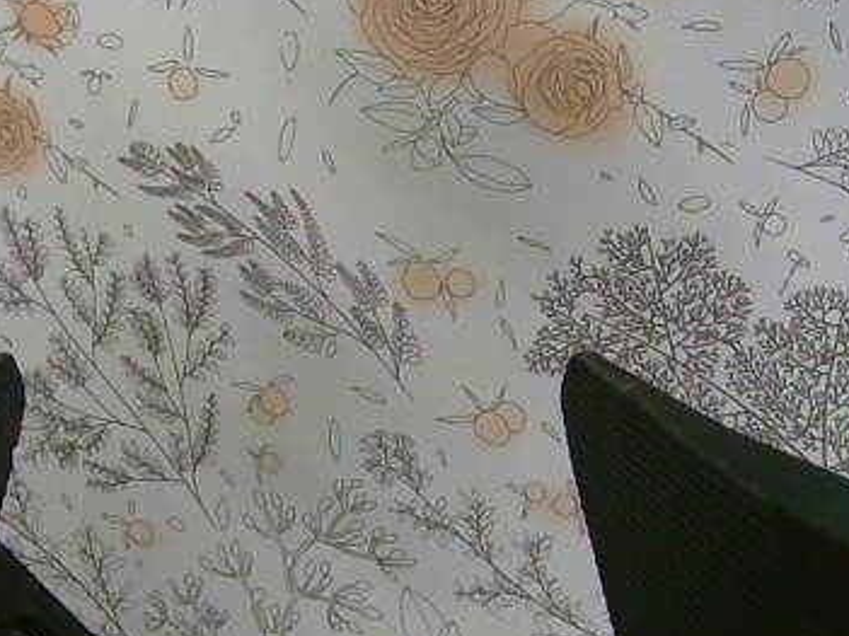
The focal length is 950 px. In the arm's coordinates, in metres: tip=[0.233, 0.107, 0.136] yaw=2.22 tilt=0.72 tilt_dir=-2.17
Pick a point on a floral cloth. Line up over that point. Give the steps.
Floral cloth: pixel (284, 49)
Going straight down, the gripper lands at: (414, 236)
Offset right in the picture: about -0.039 m
Offset up in the picture: about 0.052 m
Picture right, in the arm's axes = (cos(yaw), sin(yaw)) = (cos(2.22), sin(2.22)) = (-0.605, 0.797)
Picture up, in the arm's axes = (-sin(yaw), cos(yaw)) = (-0.797, -0.605)
Move = offset right * picture right + offset up * picture up = -0.039 * (-0.605, 0.797) + 0.052 * (-0.797, -0.605) = (-0.018, -0.063) m
New position = tip + move = (0.233, 0.107) + (-0.018, -0.063) = (0.215, 0.044) m
Distance to move = sqrt((-0.018)^2 + (-0.063)^2) = 0.066 m
Already lined up (within 0.02 m)? 0.066 >= 0.02, so no
